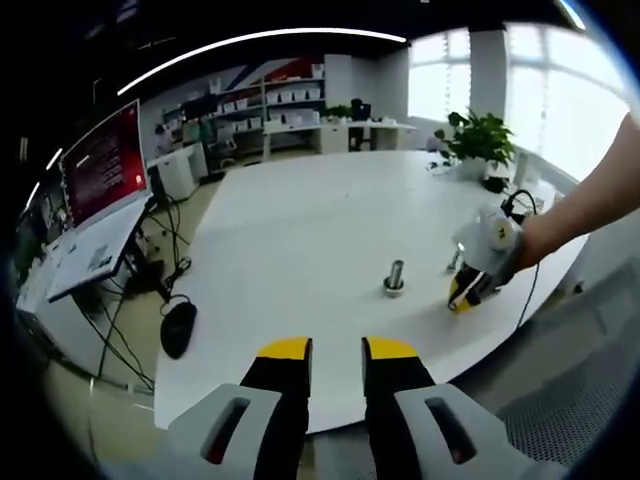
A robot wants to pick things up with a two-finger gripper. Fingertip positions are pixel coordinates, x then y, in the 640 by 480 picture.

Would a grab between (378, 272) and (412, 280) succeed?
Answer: Yes

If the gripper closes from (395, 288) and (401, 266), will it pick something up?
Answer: Yes

